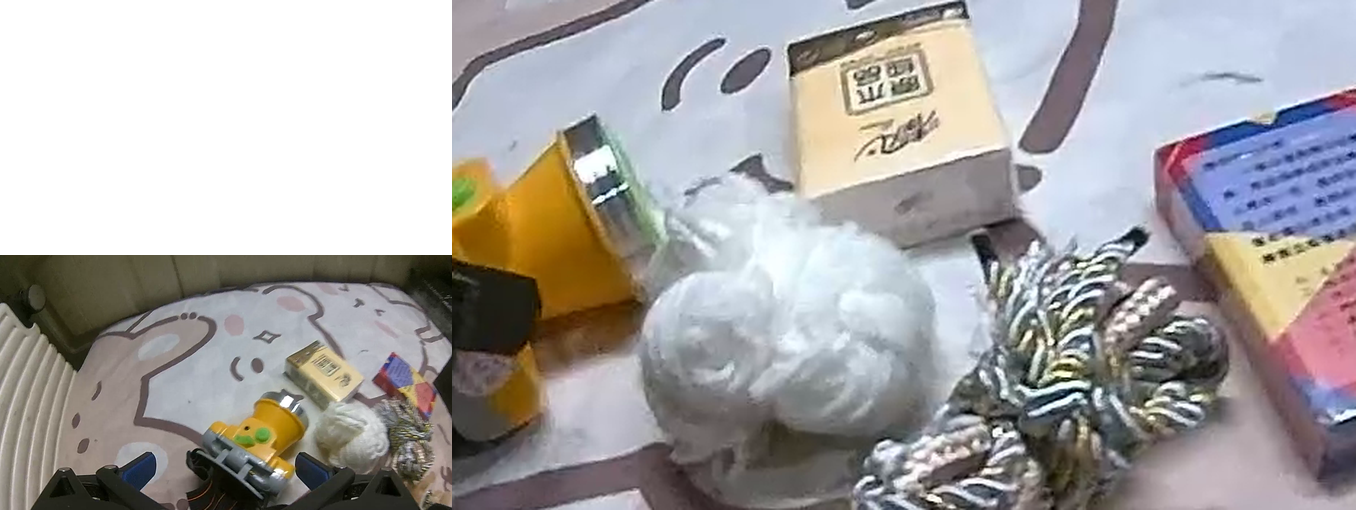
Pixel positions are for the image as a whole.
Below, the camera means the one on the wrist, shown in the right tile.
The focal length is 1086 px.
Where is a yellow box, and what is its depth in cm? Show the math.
Location: (901, 133)
Endpoints: (792, 162), (995, 107)
Apparent size = √((995 - 792)² + (162 - 107)²) = 210 px
Physical size ≈ 5.3 cm
Distance = focal length · physical size / apparent size = 1086 · 5.3 / 210 = 27.4 cm
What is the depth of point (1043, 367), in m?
0.193
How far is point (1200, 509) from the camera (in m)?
0.217
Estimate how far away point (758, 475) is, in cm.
23.3
